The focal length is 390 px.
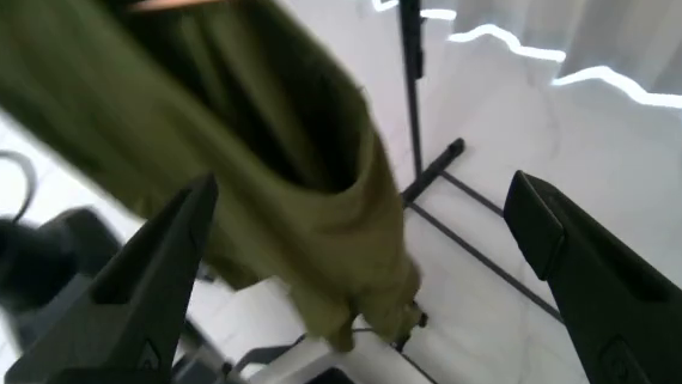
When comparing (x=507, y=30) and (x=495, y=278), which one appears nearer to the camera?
(x=495, y=278)

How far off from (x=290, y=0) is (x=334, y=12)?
0.847 feet

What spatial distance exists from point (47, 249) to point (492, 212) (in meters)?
1.029

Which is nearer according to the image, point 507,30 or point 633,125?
point 633,125

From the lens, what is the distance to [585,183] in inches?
42.93

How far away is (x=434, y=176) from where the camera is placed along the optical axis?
3.912 feet

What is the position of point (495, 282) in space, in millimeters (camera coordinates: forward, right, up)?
(1012, 405, -238)

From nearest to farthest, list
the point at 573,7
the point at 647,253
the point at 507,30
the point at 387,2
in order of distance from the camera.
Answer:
1. the point at 647,253
2. the point at 573,7
3. the point at 507,30
4. the point at 387,2

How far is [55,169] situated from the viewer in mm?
1580

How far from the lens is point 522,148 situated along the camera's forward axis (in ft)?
3.889

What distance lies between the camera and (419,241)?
3.655 ft

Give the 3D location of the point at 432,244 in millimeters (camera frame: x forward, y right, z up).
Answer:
(1099, 259, -149)

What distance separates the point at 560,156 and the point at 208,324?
3.781 feet

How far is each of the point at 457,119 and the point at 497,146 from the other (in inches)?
6.45

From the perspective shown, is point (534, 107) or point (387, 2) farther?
point (387, 2)

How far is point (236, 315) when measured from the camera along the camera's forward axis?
111.6 centimetres

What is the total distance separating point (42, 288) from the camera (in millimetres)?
392

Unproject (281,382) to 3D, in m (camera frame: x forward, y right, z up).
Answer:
(0.757, -0.118, -0.378)

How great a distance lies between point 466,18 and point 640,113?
2.111ft

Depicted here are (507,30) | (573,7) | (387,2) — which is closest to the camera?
(573,7)

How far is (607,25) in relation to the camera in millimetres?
1104

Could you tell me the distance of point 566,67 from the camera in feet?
4.044

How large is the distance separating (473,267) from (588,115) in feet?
2.002
